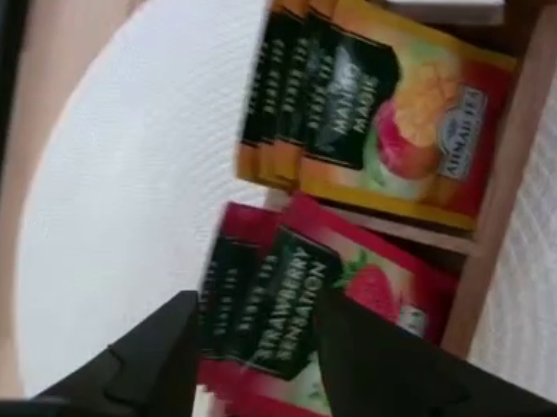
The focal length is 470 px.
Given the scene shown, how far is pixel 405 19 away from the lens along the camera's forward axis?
0.17 metres

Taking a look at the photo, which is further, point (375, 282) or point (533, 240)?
point (533, 240)

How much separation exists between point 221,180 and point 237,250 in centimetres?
9.7

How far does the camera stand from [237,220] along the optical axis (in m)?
0.15

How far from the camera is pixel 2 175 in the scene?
31.4cm

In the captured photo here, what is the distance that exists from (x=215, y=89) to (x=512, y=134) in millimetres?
147

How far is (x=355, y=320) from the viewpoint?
3.48 inches

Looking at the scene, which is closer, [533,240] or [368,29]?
[368,29]

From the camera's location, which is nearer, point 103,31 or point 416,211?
point 416,211

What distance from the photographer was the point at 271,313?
14.3 cm

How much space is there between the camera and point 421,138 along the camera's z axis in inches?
6.59

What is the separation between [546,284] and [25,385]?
294mm

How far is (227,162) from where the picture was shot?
0.24 metres

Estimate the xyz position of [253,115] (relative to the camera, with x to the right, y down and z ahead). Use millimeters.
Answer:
(-8, -29, 151)

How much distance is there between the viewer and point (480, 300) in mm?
147

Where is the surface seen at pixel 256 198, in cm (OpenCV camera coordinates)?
(-1.1, -0.5, 23.2)

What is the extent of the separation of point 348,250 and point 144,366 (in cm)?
9.2
